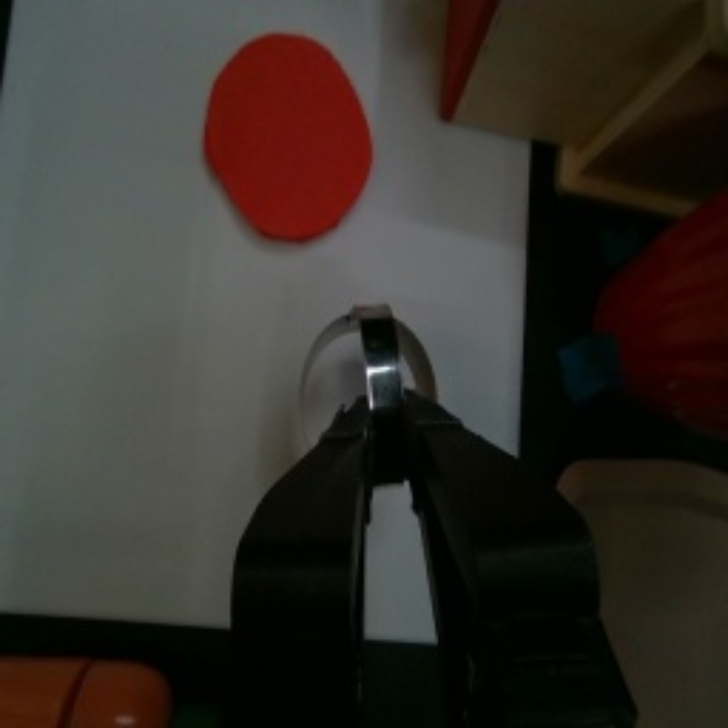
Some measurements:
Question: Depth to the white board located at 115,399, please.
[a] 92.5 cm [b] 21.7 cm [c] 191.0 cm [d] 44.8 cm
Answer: [b] 21.7 cm

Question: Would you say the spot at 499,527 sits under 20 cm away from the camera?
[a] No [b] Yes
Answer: [b] Yes

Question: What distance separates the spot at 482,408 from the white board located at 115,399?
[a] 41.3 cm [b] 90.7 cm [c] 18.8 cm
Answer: [c] 18.8 cm

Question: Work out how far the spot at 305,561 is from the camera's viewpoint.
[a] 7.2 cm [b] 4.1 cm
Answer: [a] 7.2 cm

